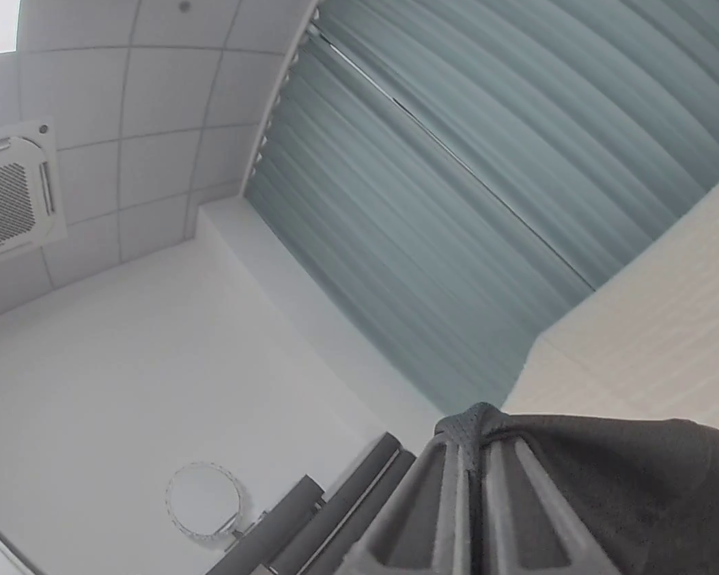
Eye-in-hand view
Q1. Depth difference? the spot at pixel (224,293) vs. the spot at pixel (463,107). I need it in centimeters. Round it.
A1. Roughly 134 cm

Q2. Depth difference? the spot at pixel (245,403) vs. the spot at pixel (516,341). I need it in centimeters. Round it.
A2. Roughly 54 cm

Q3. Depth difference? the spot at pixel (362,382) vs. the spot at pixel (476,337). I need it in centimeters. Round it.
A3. Roughly 48 cm

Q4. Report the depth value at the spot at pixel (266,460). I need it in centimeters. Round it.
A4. Roughly 243 cm

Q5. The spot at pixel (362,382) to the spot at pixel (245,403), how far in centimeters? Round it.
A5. Roughly 88 cm

